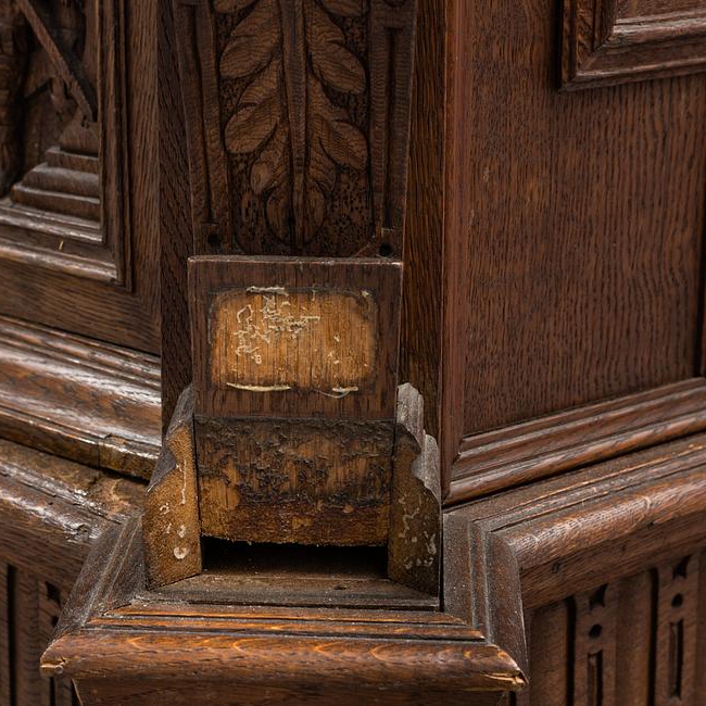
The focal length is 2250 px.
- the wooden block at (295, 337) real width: 0.096 meters
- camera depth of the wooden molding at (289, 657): 1.024 meters
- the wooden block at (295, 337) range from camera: 1.052 meters
